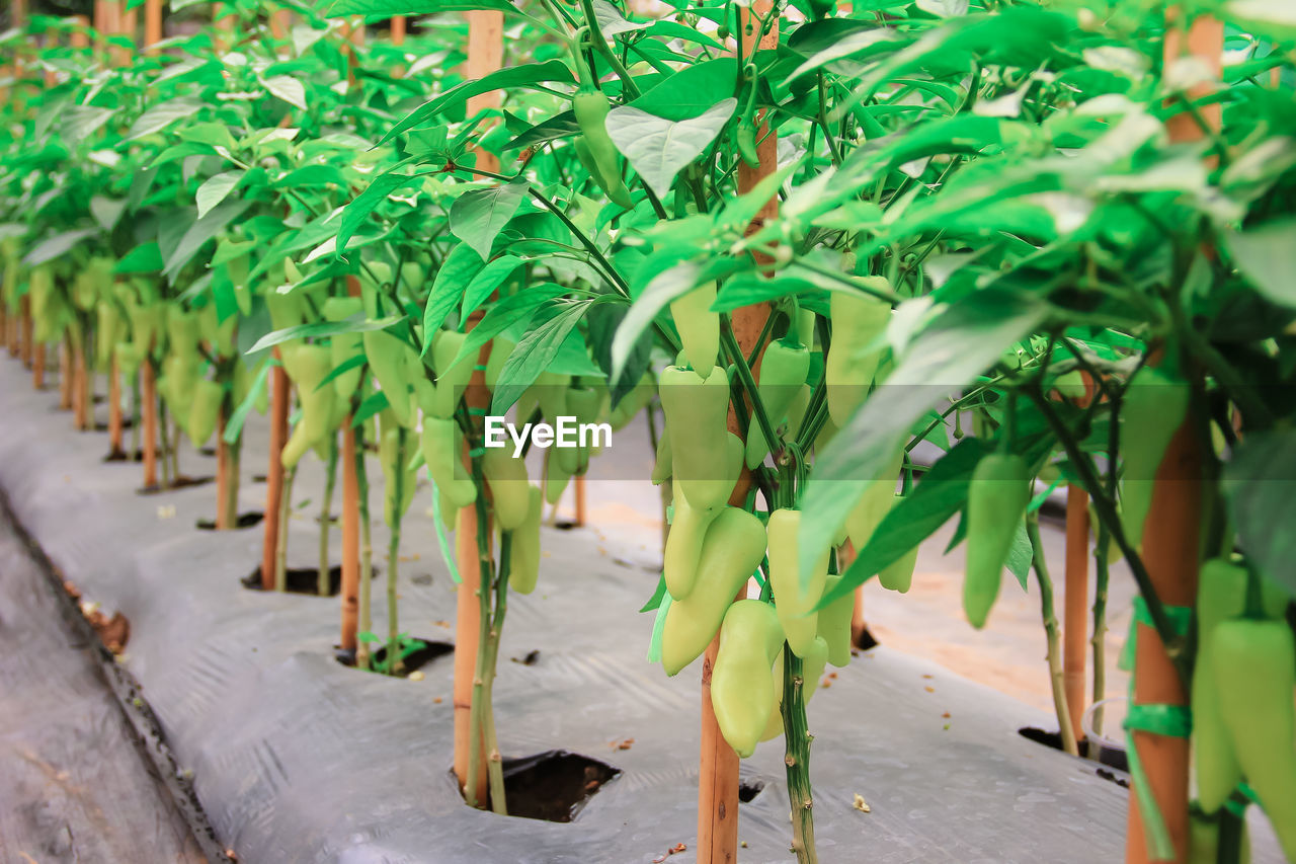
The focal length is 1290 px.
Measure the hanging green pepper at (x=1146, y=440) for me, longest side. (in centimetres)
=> 9.0 cm.
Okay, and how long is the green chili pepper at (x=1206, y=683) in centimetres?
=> 12.3 cm.
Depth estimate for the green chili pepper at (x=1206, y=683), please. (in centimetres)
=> 63.2 cm.
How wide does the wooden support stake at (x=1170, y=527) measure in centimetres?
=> 2.7 cm.
